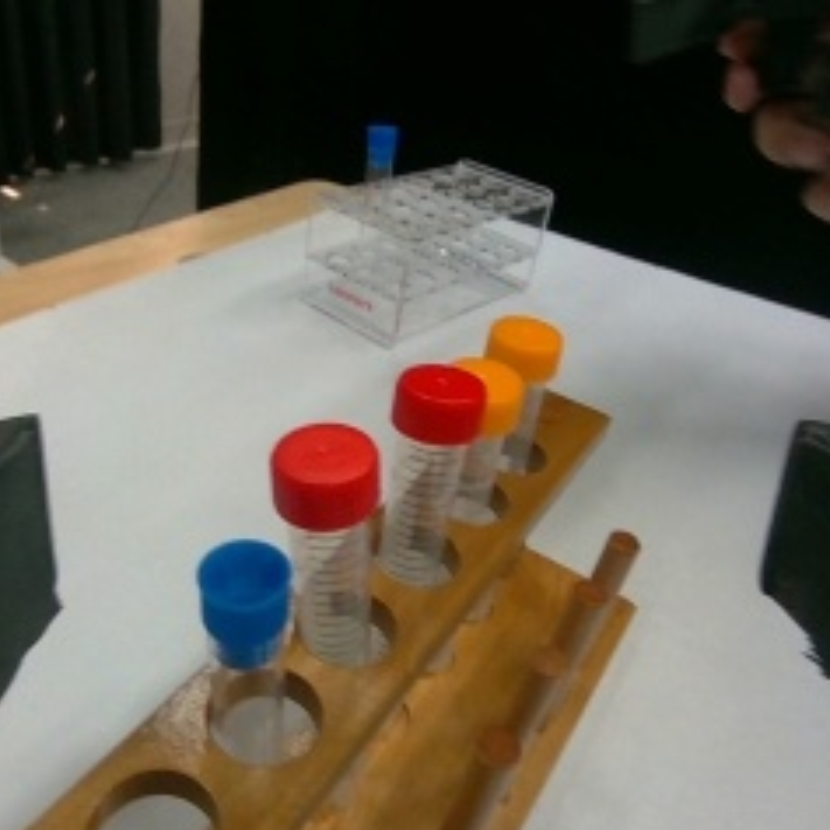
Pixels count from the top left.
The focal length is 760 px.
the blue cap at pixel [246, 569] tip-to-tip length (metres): 0.022
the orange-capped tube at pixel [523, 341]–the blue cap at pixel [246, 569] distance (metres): 0.113
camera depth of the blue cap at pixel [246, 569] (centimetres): 13.2
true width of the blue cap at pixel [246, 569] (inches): 0.6
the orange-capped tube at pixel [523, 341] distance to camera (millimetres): 210
